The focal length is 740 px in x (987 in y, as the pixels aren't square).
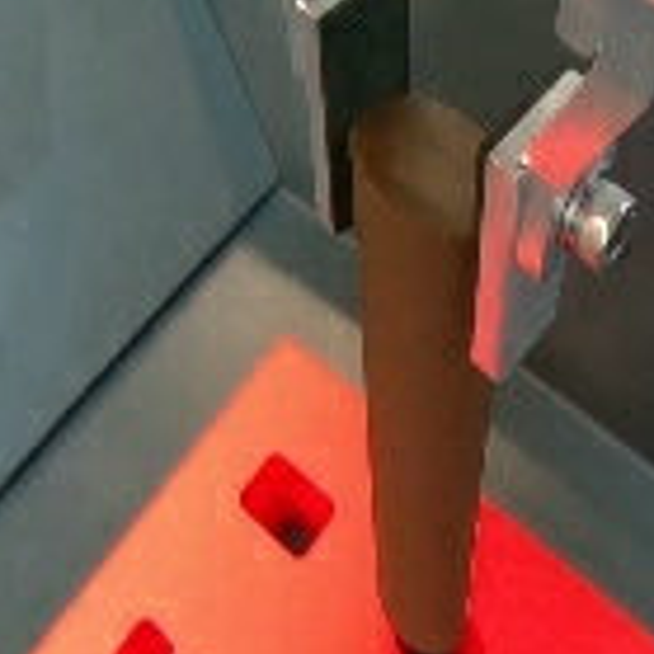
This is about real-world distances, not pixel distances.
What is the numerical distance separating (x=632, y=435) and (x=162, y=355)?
0.246 m

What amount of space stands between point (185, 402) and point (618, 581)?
0.224 metres

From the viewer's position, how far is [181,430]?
1.246 feet

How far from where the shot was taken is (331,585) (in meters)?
0.280

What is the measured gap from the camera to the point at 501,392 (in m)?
0.371

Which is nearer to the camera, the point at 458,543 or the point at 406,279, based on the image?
the point at 406,279

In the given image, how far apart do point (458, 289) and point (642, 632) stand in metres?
0.175

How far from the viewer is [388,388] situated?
16.3cm

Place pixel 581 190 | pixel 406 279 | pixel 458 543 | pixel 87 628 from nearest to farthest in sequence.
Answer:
pixel 581 190, pixel 406 279, pixel 458 543, pixel 87 628

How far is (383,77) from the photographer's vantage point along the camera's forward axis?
0.147 meters

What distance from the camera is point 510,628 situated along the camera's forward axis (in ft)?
0.864

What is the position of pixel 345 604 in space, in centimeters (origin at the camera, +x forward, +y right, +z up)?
(27.5, 0.7, -8.0)

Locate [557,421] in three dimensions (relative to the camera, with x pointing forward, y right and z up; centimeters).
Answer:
(35.8, 11.6, -3.5)

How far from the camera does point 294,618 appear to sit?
275mm

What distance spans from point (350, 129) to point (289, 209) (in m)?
0.303

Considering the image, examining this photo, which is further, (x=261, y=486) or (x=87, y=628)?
(x=261, y=486)

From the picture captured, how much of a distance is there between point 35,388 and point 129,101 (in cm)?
12.8

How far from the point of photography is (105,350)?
15.74 inches

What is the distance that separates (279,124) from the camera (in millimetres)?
440

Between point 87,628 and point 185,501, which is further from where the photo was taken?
point 185,501

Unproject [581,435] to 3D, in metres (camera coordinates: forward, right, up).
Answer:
(0.354, 0.126, -0.040)

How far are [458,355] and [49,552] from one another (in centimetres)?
27.0

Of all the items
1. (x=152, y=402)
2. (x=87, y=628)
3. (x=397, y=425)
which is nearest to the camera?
(x=397, y=425)
